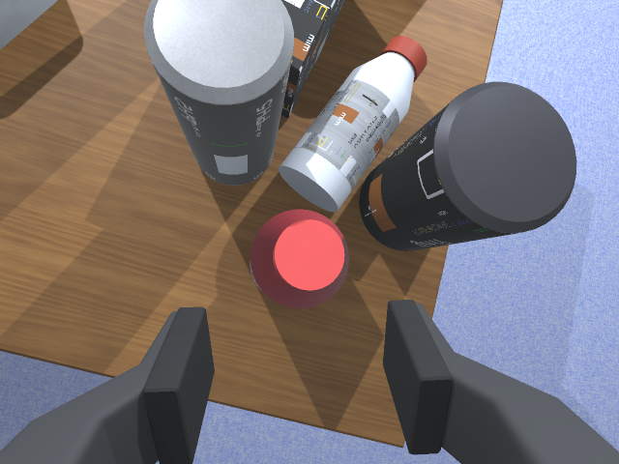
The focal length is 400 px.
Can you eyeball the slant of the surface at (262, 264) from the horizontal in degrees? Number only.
59

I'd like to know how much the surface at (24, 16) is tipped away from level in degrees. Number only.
90

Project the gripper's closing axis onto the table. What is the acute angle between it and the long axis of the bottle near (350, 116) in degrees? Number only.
53

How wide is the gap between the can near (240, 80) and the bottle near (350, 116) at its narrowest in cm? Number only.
0.8

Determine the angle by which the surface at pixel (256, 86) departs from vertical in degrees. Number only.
45

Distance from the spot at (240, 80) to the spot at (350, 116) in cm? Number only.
11.2

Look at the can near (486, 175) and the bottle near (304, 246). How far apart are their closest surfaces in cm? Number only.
3.4

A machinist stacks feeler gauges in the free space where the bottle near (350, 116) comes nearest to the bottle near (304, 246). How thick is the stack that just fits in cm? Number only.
1.9

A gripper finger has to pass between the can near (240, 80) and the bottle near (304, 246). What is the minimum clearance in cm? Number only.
3.5

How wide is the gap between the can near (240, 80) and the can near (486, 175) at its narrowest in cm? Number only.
6.5

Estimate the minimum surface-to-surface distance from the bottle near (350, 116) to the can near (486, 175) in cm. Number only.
0.4

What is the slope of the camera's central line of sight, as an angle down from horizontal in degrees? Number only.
79

